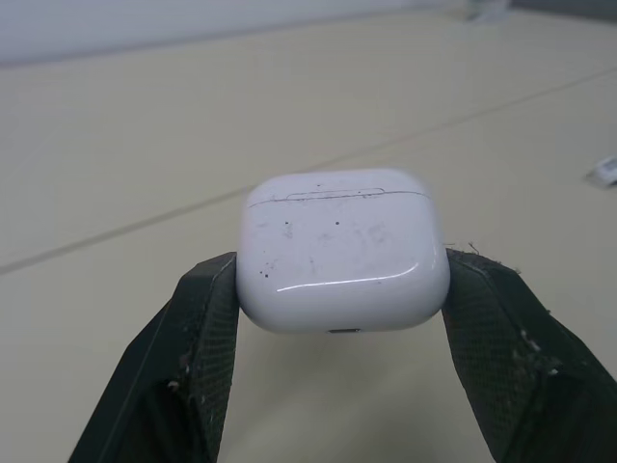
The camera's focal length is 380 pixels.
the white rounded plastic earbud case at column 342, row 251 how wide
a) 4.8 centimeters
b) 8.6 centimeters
a)
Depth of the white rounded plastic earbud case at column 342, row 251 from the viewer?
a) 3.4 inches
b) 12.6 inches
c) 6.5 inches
a)
